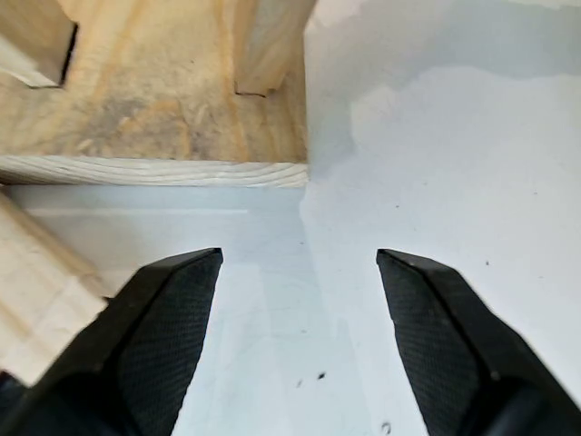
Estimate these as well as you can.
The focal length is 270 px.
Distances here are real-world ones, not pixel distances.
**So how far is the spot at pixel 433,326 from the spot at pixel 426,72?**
I get 17.4 cm.

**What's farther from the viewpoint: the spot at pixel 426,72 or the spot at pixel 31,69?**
The spot at pixel 426,72 lies farther out.

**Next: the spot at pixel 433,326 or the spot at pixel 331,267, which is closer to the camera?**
The spot at pixel 433,326 is closest.

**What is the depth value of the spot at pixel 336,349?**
The depth is 12.5 cm.

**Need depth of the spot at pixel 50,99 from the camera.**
Maybe 12.1 cm.

